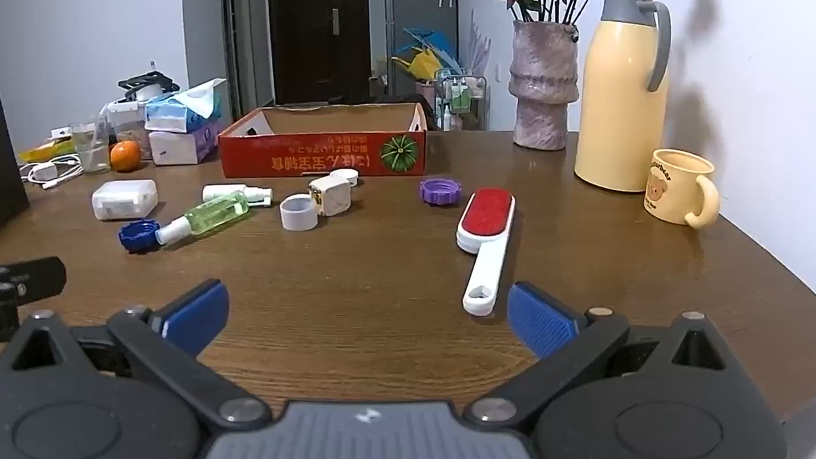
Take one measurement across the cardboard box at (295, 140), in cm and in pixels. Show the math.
Actual size ≈ 32.8 cm
Edges: (218, 142), (425, 139)
Apparent size = √((425 − 218)² + (142 − 139)²) = 207 px
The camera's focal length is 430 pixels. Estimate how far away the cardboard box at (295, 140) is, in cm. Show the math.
Depth = focal length × actual size ÷ apparent size = 430 × 32.8 ÷ 207 = 68.1 cm
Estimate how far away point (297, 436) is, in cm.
5.0
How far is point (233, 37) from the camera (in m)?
3.92
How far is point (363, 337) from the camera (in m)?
0.33
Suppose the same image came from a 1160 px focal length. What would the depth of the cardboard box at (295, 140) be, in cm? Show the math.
Depth = focal length × actual size ÷ apparent size = 1160 × 32.8 ÷ 207 = 183.8 cm
